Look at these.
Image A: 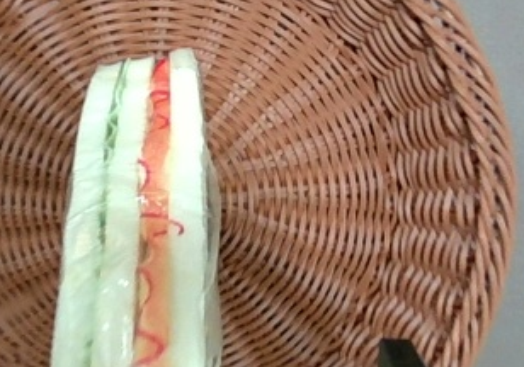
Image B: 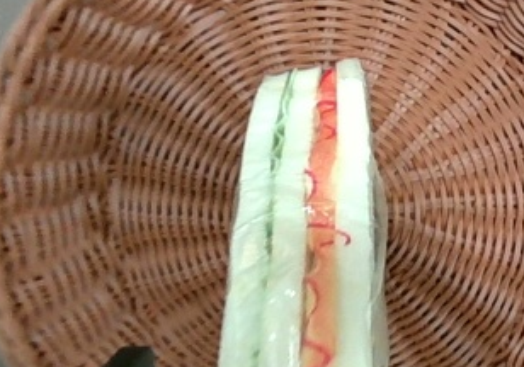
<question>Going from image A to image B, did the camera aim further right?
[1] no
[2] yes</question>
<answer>1</answer>
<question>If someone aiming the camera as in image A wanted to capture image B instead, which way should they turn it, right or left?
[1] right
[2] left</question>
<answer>2</answer>
